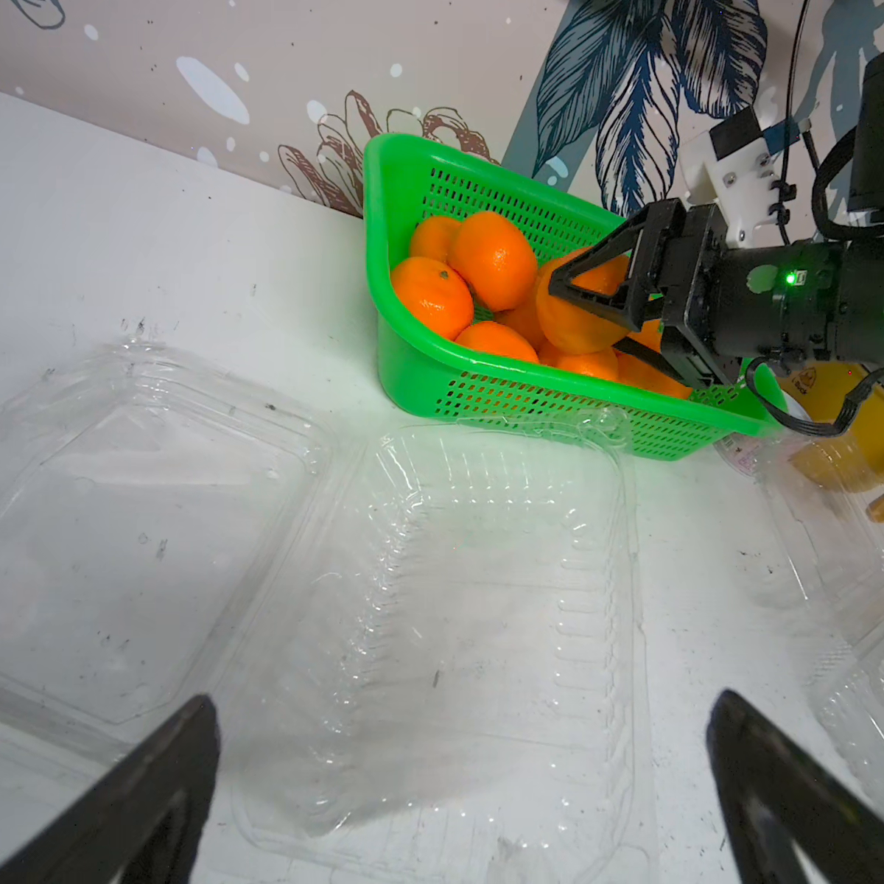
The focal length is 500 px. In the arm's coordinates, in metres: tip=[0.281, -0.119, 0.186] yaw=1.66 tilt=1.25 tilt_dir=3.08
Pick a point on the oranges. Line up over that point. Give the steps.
Oranges: at (494, 260)
Spot straight below the gripper: (291, 828)
Gap right in the image: about 0.064 m
Gap up in the image: about 0.322 m
Image right, in the arm's axes = (cos(yaw), sin(yaw)) = (cos(1.66), sin(1.66)) = (-0.089, 0.996)
Image up, in the arm's axes = (-sin(yaw), cos(yaw)) = (-0.996, -0.089)
Move = gap right * image right + gap up * image up = 0.064 * (-0.089, 0.996) + 0.322 * (-0.996, -0.089) = (-0.326, 0.035) m
Target = tip + move = (0.281, -0.119) + (-0.326, 0.035) = (-0.045, -0.084) m
Distance to move = sqrt((-0.326)^2 + 0.035^2) = 0.328 m
Lined up to begin with (within 0.02 m)? 0.328 >= 0.02, so no
